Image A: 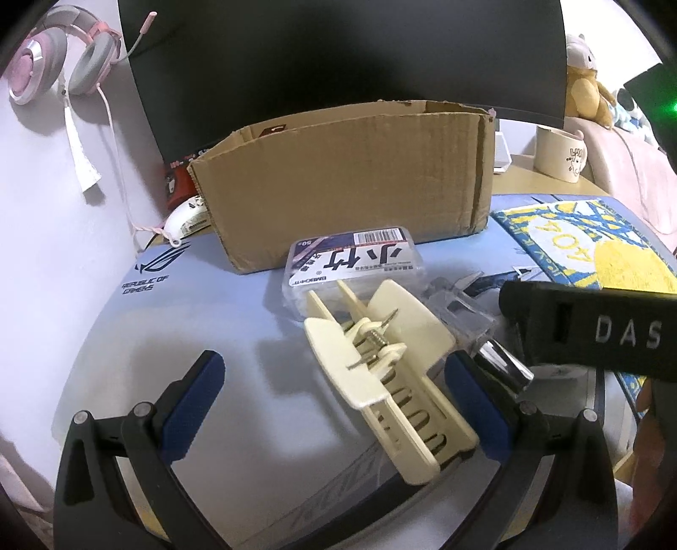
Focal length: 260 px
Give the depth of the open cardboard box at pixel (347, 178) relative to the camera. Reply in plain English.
The camera is 15.9 cm from the open cardboard box at pixel (347, 178).
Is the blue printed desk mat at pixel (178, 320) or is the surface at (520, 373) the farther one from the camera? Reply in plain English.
Looks like the blue printed desk mat at pixel (178, 320).
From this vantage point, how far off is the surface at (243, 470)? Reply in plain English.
9.6 cm from the camera.
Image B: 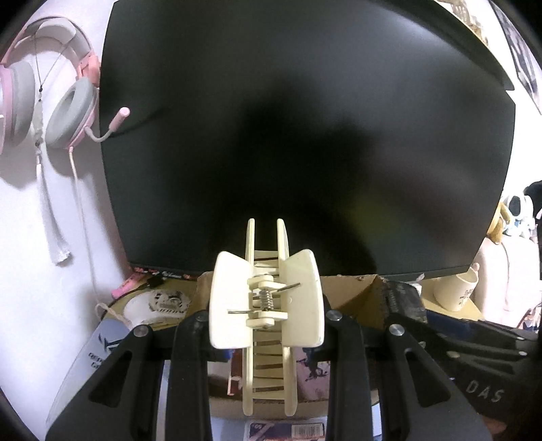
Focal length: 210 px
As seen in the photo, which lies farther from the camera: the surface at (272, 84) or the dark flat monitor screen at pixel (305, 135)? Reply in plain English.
The dark flat monitor screen at pixel (305, 135) is farther.
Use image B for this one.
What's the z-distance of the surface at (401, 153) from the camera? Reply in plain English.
The camera is 17.2 cm from the surface at (401, 153).
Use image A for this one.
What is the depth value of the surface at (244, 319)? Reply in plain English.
Roughly 17.4 cm from the viewpoint.
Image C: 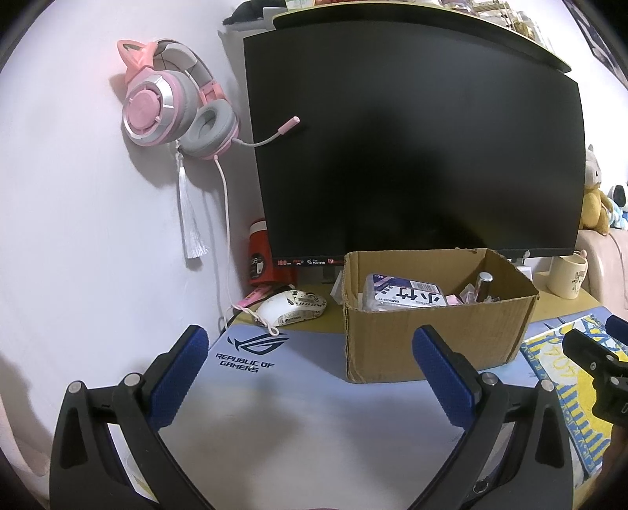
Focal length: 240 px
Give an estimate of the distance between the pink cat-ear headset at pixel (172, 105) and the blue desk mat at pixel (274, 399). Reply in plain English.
Looks like 33.2 cm.
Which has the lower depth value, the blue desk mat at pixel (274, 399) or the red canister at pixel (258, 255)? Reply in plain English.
It looks like the blue desk mat is nearer.
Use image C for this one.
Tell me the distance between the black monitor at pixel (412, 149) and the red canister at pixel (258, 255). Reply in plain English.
About 34.8 cm.
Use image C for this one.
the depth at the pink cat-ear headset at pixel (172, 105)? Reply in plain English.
The depth is 18.2 cm.
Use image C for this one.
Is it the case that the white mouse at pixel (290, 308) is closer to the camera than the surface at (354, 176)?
No
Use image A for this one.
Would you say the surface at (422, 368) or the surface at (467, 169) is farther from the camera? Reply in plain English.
The surface at (467, 169) is more distant.
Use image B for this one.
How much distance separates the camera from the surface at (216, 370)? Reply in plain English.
Depth: 15.0 cm.
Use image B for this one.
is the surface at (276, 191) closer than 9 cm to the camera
No
